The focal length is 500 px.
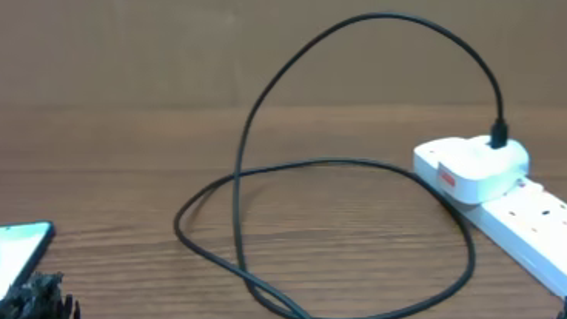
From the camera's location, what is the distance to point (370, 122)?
0.578 meters

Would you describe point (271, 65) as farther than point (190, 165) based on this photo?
Yes

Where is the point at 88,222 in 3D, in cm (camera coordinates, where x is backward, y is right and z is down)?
(-45.5, -16.8, 5.4)

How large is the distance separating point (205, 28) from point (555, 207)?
440 millimetres

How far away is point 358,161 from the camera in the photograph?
19.69 inches

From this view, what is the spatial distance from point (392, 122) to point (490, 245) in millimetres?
231

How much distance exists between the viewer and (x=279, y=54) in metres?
0.616

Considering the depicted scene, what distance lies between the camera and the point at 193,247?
402 mm

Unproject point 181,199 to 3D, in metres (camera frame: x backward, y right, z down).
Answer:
(-0.473, -0.093, 0.036)

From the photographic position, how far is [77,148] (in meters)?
0.585

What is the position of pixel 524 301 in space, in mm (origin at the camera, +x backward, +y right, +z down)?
(-323, 160, 94)

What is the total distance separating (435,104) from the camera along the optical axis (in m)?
0.605

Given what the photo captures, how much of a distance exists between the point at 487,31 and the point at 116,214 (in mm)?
444

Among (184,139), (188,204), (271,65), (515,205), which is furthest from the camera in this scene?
(271,65)

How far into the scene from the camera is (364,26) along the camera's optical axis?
0.581m

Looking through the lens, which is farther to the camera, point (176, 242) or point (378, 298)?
point (176, 242)

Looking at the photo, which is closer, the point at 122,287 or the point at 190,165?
the point at 122,287

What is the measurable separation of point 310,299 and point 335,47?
1.134 ft

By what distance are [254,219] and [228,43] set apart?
0.896ft

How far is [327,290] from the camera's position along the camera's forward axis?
1.155 ft

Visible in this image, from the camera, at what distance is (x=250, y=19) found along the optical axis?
1.972 feet

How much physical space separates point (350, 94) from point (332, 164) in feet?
0.500

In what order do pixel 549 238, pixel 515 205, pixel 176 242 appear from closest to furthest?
pixel 549 238
pixel 515 205
pixel 176 242
